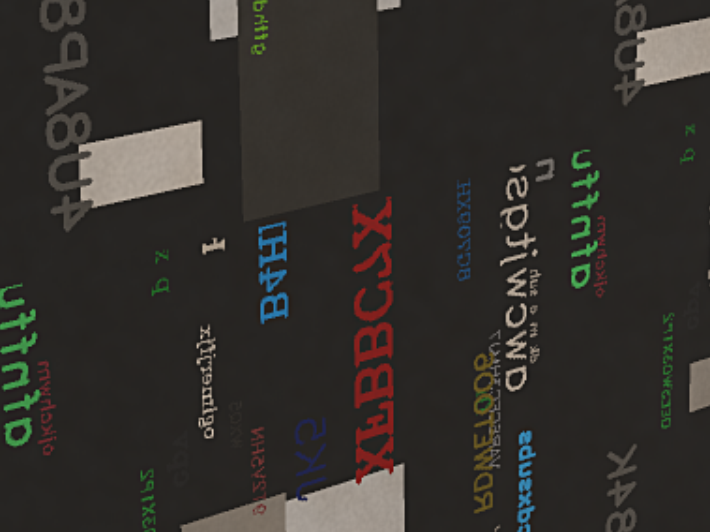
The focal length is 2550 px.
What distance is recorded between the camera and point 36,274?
1.034 ft

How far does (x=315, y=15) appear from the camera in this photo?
1.088 feet

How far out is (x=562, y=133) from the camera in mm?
364

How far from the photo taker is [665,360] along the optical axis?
38.9 centimetres
